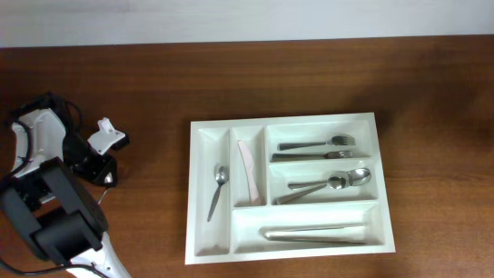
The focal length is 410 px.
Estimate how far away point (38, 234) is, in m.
0.560
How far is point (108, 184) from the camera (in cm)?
91.1
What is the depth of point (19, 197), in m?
0.542
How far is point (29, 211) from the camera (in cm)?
54.8
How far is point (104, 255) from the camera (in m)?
0.600
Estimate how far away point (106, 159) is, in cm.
86.1
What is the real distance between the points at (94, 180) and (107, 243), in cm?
26.8
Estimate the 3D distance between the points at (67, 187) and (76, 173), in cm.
33.0
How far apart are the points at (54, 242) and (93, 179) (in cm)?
29.8
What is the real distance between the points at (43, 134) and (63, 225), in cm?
15.9
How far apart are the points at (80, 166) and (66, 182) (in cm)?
30.0
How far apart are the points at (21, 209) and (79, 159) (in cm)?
28.3
